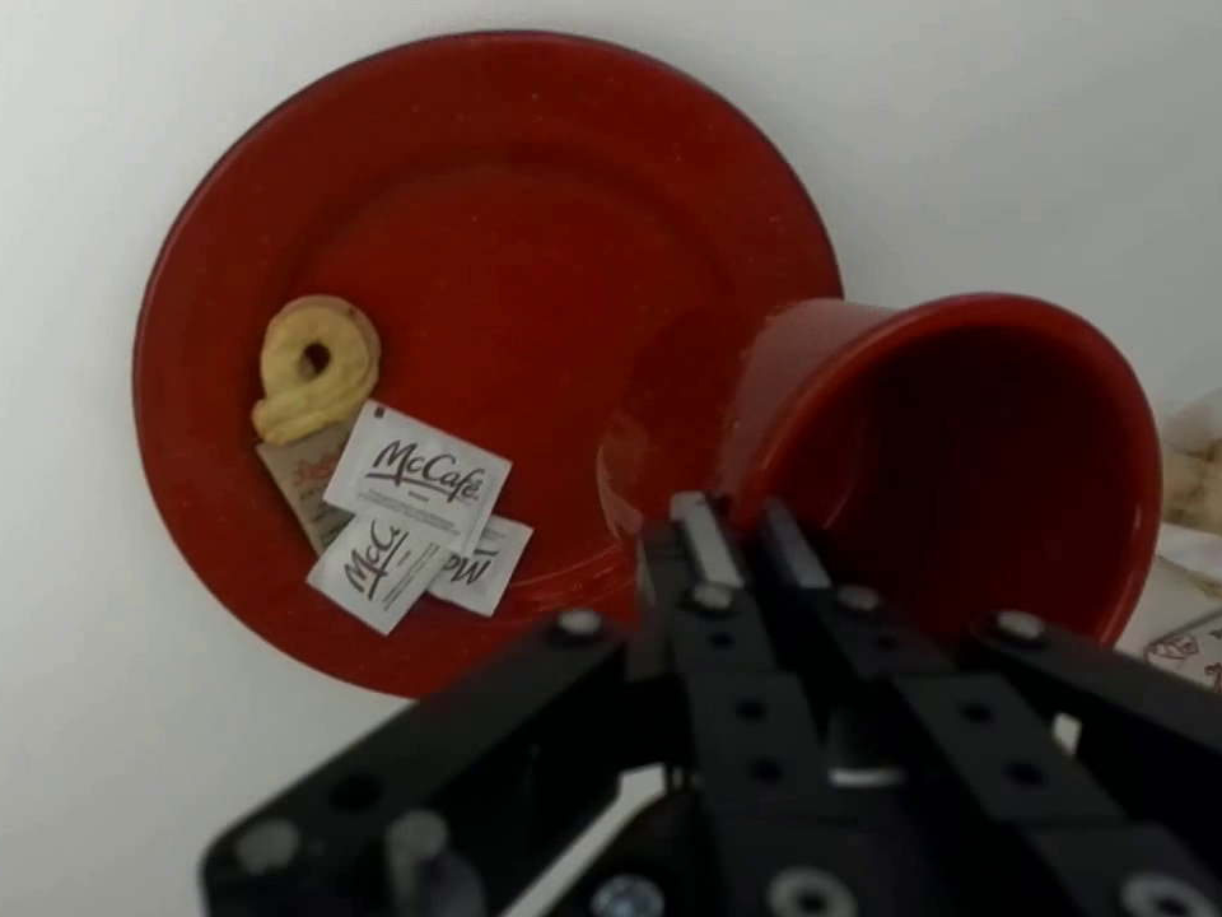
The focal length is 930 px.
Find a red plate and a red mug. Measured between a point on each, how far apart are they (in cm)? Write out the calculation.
Red plate: at (509, 186), depth ≈ 31.2 cm
Red mug: at (940, 422), depth ≈ 21.5 cm
Difference across the image ≈ 13.3 cm
Depth difference = 31.2 - 21.5 = 9.7 cm
Straight-line distance = sqrt(difference across the image^2 + depth difference^2) = sqrt(13.3^2 + 9.7^2) = 16.5 cm
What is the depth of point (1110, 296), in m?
0.36
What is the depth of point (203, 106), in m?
0.29
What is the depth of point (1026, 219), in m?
0.35
